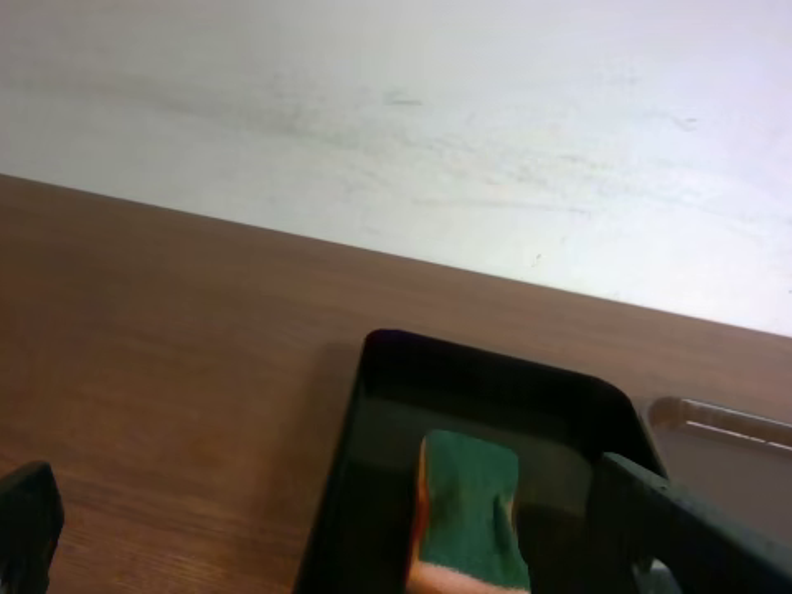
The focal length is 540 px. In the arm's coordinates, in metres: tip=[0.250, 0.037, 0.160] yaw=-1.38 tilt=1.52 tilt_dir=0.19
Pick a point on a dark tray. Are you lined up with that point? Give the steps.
Dark tray: at (434, 385)
Spot straight below the gripper: below the image
Offset right in the image ≈ 0.106 m
Offset up in the image ≈ 0.258 m
Image right, in the arm's axes = (cos(yaw), sin(yaw)) = (cos(-1.38), sin(-1.38)) = (0.190, -0.982)
Image up, in the arm's axes = (-sin(yaw), cos(yaw)) = (0.982, 0.190)
Move = offset right · image right + offset up · image up = 0.106 · (0.190, -0.982) + 0.258 · (0.982, 0.190) = (0.273, -0.055) m
New position = tip + move = (0.250, 0.037) + (0.273, -0.055) = (0.523, -0.018) m
Length of the move = √(0.273² + (-0.055)²) = 0.278 m
Lined up (within 0.02 m)? 0.278 ≥ 0.02, so no
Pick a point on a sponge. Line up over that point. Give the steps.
Sponge: at (467, 561)
Spot straight below the gripper: below the image
Offset right in the image ≈ 0.090 m
Offset up in the image ≈ 0.095 m
Image right, in the arm's axes = (cos(yaw), sin(yaw)) = (cos(-1.38), sin(-1.38)) = (0.190, -0.982)
Image up, in the arm's axes = (-sin(yaw), cos(yaw)) = (0.982, 0.190)
Move = offset right · image right + offset up · image up = 0.090 · (0.190, -0.982) + 0.095 · (0.982, 0.190) = (0.110, -0.070) m
New position = tip + move = (0.250, 0.037) + (0.110, -0.070) = (0.360, -0.033) m
Length of the move = √(0.110² + (-0.070)²) = 0.130 m
Lined up already (within 0.02 m)? 0.130 ≥ 0.02, so no
